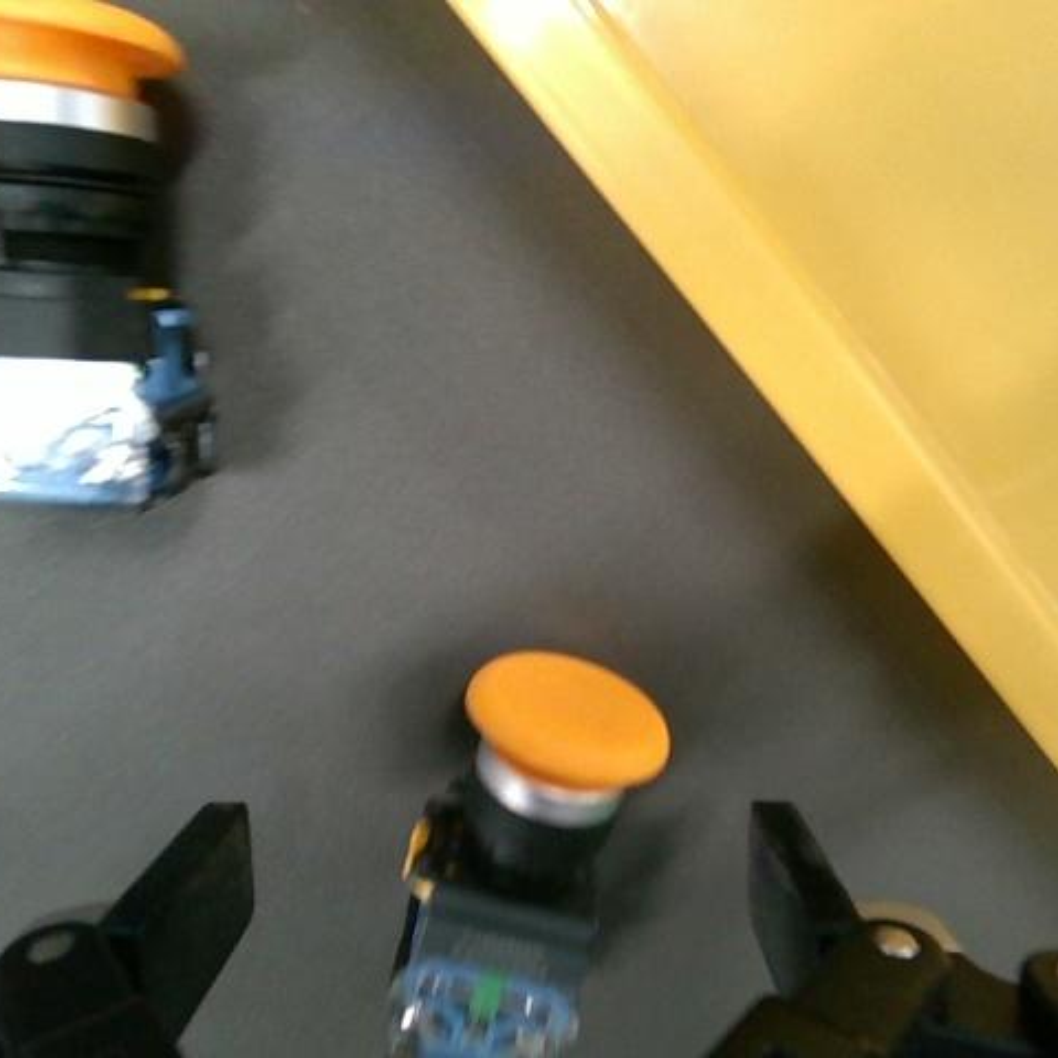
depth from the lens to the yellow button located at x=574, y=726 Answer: ~6.2 in
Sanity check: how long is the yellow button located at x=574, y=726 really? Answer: ~1.5 in
